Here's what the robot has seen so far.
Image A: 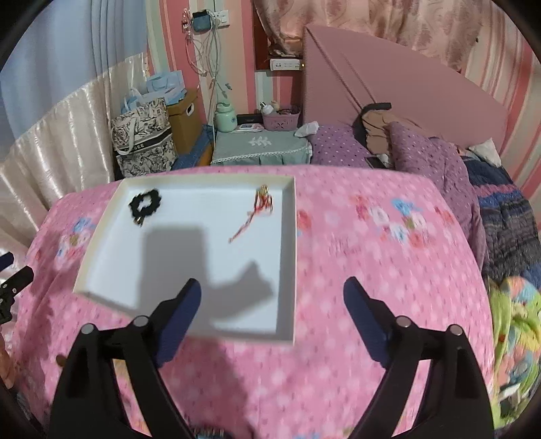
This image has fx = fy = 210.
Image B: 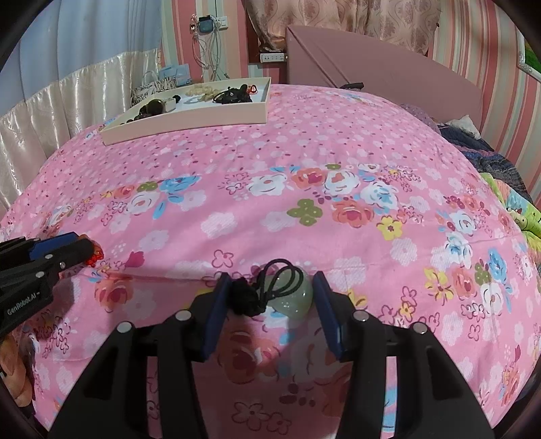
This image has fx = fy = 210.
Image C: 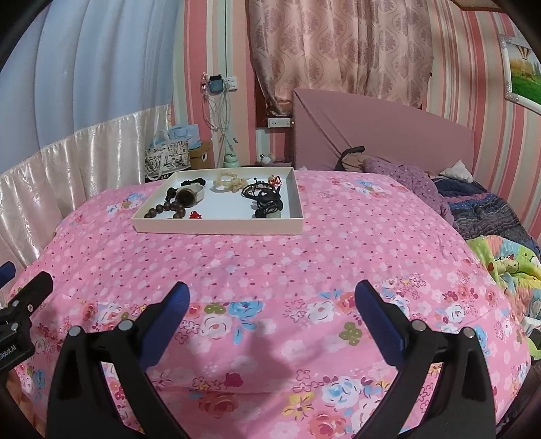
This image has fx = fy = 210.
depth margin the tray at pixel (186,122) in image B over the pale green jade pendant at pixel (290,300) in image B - 0.170 m
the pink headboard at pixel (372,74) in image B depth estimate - 0.956 m
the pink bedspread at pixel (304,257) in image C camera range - 0.310 m
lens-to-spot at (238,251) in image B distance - 0.138 m
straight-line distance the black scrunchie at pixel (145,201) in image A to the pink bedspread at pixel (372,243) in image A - 0.384 m
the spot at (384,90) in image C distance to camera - 1.135 m
